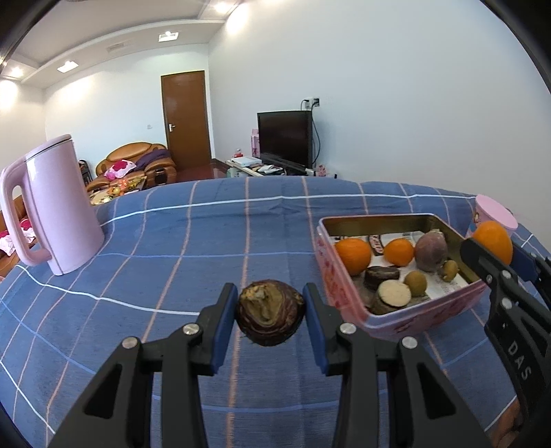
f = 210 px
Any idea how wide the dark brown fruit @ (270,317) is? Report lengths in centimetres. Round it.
3 cm.

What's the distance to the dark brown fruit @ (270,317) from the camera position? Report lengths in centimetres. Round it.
10 cm.

